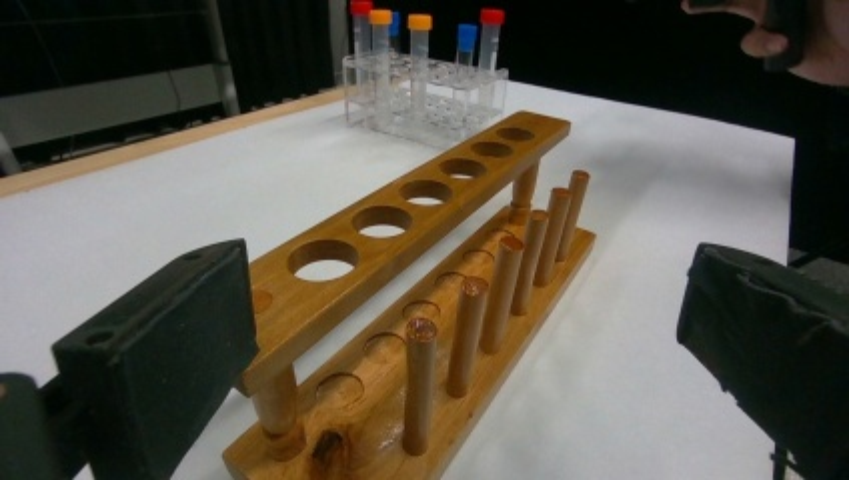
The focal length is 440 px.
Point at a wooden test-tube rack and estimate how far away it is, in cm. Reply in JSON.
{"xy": [325, 433], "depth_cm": 16.2}
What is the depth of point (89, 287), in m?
0.252
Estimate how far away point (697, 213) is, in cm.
35.2
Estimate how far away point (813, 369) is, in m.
0.061
